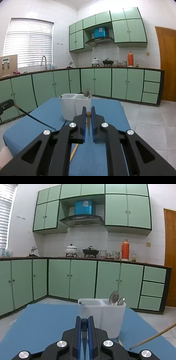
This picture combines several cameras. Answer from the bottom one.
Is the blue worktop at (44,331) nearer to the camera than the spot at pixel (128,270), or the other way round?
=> The blue worktop at (44,331)
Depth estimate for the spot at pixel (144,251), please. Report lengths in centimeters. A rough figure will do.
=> Around 219 centimeters
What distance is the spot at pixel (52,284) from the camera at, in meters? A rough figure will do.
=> Around 2.23 meters
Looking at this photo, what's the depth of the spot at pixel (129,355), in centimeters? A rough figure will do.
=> Around 6 centimeters
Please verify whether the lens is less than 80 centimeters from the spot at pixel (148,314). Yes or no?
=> No
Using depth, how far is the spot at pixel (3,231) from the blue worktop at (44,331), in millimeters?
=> Around 2083 millimeters
